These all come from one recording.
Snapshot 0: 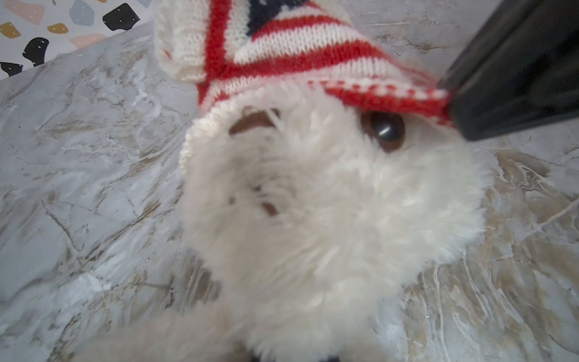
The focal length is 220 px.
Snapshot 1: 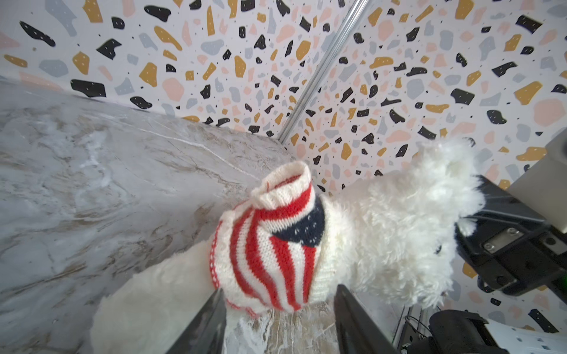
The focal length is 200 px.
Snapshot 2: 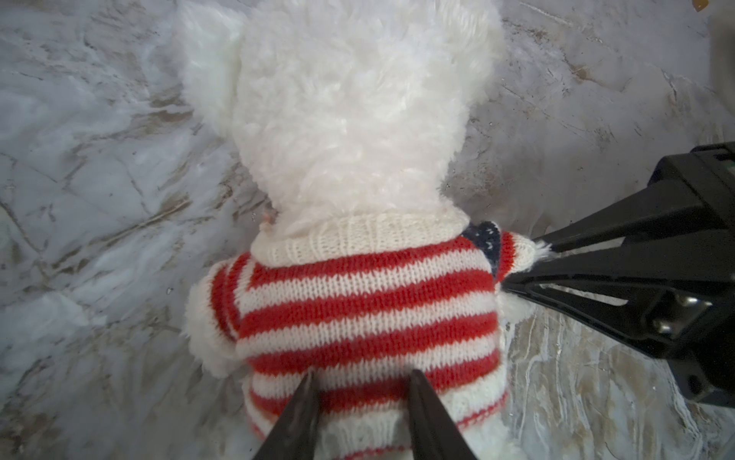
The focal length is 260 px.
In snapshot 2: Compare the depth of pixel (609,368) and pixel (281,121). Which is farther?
Pixel (609,368)

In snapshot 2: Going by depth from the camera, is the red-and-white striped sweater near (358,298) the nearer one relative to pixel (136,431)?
Yes

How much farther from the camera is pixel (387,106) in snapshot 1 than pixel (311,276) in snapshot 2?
24.1 in

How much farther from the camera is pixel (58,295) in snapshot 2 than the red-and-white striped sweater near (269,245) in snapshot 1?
1.2 in

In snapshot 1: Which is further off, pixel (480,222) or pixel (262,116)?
Pixel (262,116)

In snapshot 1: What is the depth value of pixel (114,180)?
Roughly 12.8 in

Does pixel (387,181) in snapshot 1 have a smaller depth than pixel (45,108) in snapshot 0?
Yes

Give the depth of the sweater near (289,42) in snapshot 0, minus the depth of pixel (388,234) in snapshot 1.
-2.4 in

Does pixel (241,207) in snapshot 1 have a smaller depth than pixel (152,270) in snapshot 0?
Yes

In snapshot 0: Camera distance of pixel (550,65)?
Roughly 1.6 in

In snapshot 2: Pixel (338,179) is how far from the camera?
Roughly 4.0 in

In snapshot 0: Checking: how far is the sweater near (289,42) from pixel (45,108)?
Roughly 16.9 in

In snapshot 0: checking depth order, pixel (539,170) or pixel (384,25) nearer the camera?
Pixel (539,170)

